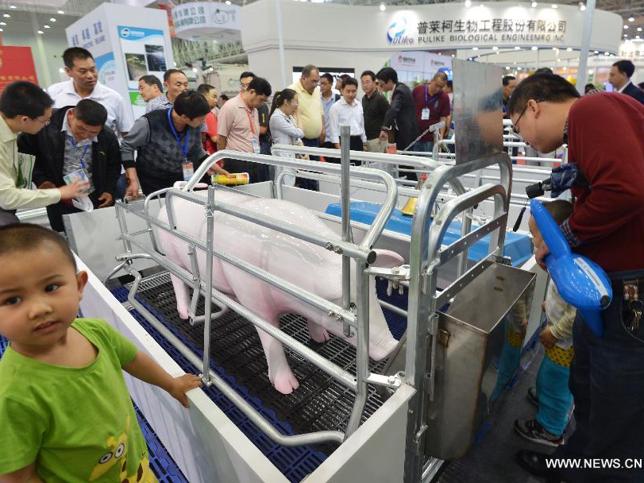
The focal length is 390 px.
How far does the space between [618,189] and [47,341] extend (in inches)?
61.8

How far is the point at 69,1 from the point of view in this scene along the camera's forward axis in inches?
422

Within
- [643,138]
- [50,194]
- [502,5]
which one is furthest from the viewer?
[502,5]

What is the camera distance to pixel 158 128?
10.4 feet

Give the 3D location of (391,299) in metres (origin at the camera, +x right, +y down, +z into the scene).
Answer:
(0.52, 0.44, 2.97)

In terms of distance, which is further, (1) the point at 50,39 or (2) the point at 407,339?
(1) the point at 50,39

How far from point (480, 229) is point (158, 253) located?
2.21m

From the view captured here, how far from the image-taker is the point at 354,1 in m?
15.0

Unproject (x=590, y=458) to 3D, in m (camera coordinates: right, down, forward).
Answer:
(0.99, 0.80, 1.48)

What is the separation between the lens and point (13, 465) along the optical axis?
0.84m

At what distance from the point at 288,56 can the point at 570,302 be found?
11468 millimetres

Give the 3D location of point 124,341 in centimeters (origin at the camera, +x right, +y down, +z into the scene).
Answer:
(-63, 32, 122)

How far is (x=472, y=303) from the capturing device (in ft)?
4.92

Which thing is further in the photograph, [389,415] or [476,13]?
[476,13]

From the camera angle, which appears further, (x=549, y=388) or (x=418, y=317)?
(x=549, y=388)

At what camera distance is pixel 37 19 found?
10.4 meters

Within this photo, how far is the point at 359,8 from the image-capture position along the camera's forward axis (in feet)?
38.8

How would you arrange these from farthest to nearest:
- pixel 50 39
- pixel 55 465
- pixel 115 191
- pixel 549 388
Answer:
pixel 50 39 → pixel 115 191 → pixel 549 388 → pixel 55 465

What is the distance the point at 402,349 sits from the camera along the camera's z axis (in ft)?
4.80

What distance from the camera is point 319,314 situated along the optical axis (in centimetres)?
169

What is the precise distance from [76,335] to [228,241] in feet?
3.61

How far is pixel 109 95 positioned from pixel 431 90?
4503 millimetres

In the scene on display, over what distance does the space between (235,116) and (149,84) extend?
4.73 feet
